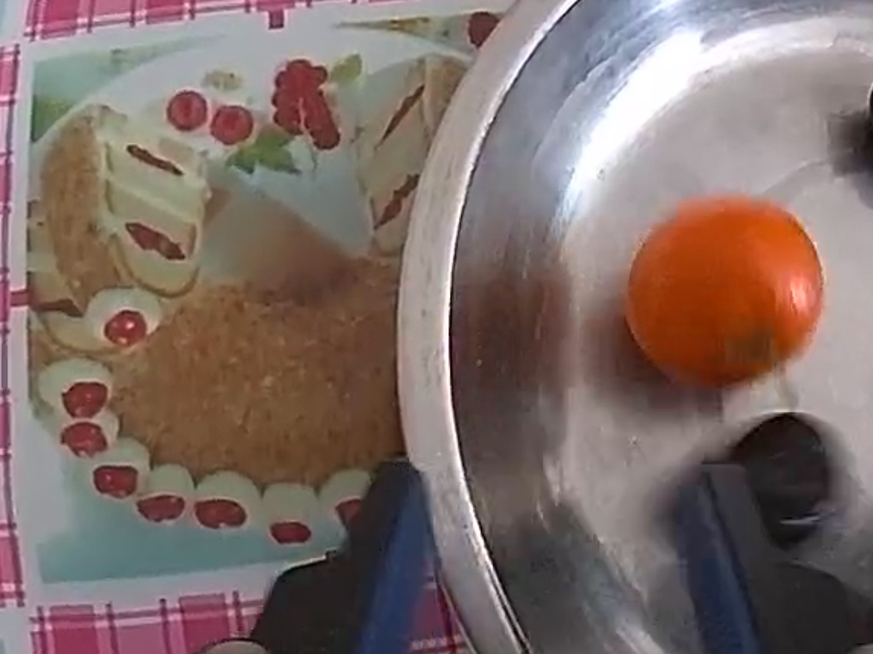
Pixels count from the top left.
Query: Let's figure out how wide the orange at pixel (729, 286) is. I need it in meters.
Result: 0.035 m
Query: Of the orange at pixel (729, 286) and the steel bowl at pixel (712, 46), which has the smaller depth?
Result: The orange
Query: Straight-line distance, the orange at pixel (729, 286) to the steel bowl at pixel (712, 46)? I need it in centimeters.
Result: 7.3 cm
